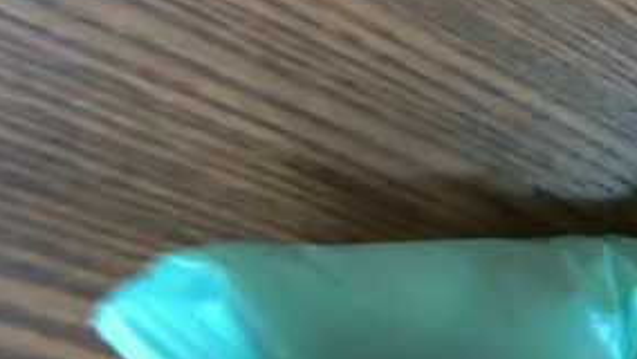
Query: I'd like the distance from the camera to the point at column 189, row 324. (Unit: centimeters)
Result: 8.6 centimeters
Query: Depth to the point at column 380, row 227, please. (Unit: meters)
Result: 0.099 meters
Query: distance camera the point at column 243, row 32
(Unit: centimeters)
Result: 9.0 centimeters
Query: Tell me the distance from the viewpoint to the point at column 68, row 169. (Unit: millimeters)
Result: 92 millimeters
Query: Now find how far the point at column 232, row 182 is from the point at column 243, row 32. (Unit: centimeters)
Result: 1.9 centimeters
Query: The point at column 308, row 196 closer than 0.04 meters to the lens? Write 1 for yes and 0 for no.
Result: 0
